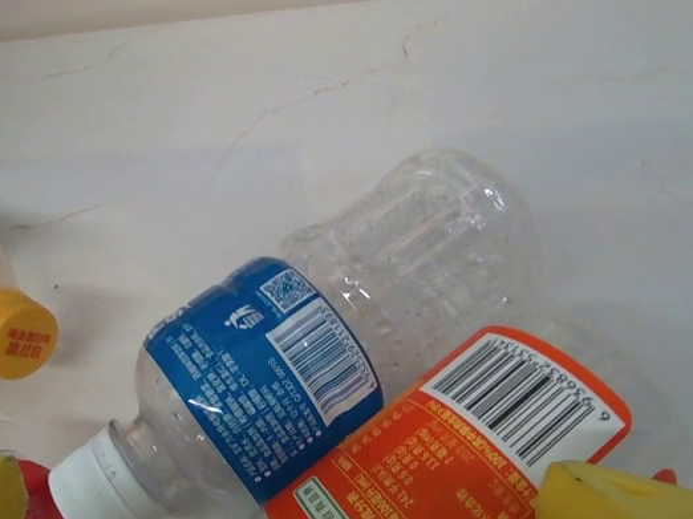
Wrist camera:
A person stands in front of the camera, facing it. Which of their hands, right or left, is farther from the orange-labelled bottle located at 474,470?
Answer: right
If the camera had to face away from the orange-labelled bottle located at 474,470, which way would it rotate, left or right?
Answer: left
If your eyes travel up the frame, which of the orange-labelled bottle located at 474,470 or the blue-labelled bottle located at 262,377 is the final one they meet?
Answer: the blue-labelled bottle
